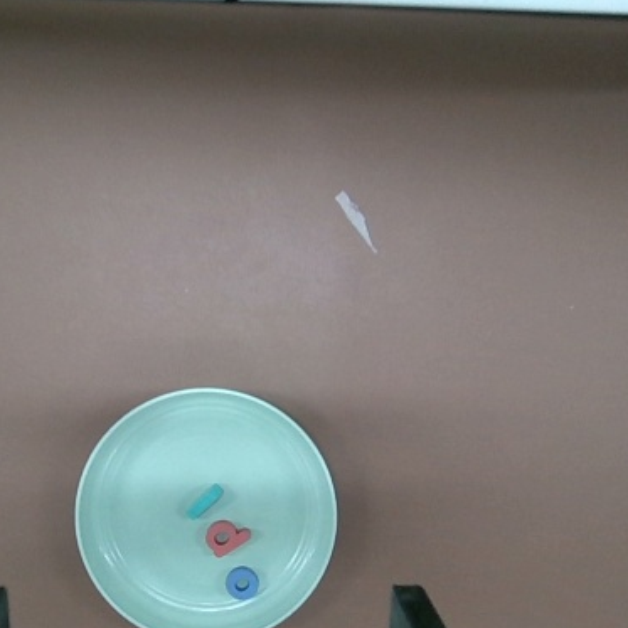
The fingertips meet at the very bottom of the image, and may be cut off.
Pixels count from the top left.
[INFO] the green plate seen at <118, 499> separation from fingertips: 36 cm
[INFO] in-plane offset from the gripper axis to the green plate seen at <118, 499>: 9 cm left, 8 cm down
